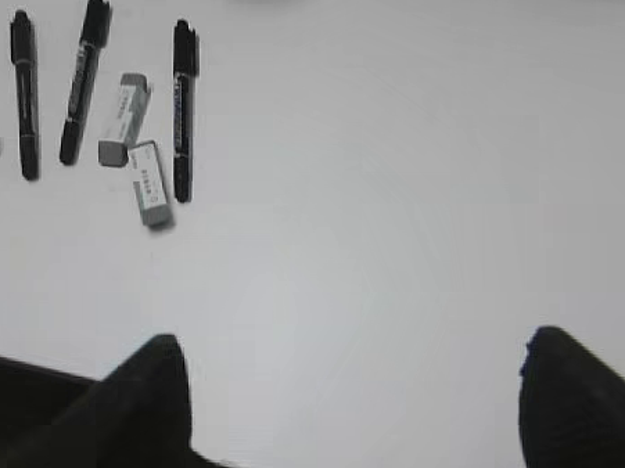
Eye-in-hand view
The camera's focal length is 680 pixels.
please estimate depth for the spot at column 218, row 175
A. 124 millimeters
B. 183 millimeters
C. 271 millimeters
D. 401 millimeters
D
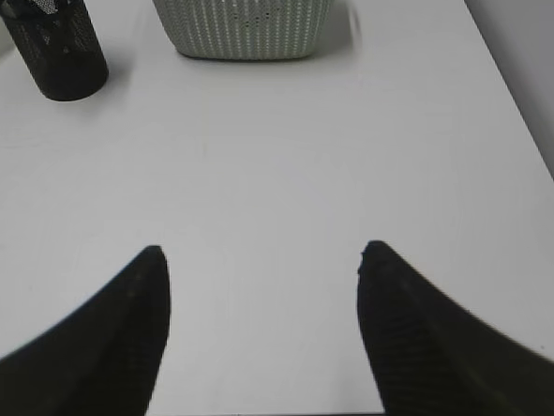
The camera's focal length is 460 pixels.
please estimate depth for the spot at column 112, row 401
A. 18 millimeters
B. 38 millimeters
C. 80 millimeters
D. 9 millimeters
C
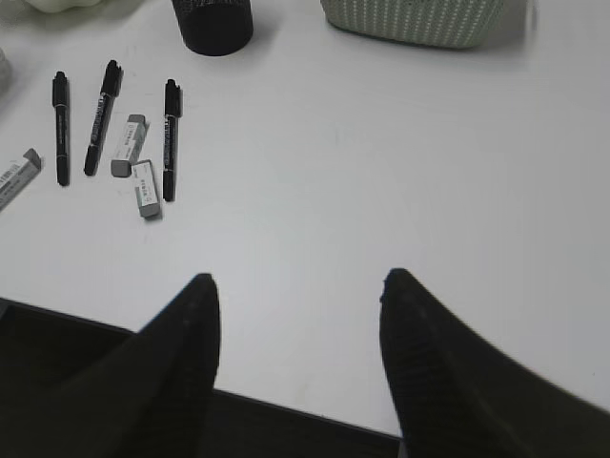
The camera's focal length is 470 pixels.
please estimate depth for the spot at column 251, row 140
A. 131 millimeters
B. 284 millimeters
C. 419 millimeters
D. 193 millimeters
C
